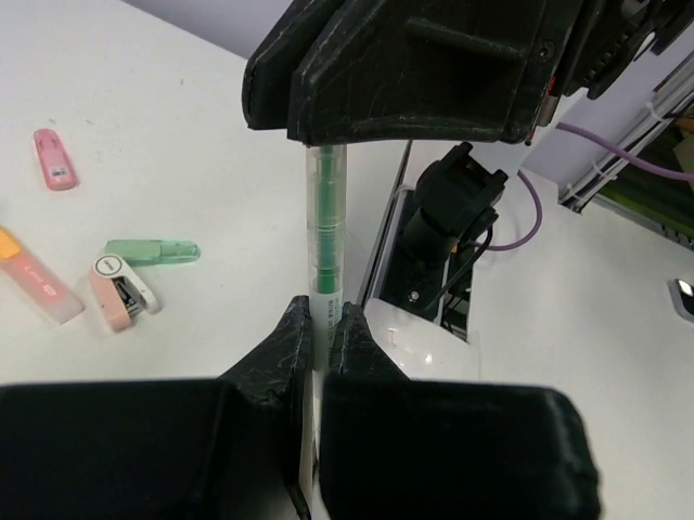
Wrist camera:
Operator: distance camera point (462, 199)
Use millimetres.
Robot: 425 millimetres
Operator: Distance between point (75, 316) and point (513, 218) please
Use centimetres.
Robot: 59.0 centimetres
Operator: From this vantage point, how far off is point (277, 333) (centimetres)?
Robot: 11.0 centimetres
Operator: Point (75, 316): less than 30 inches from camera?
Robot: Yep
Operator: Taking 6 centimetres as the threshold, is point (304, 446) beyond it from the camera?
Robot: Yep
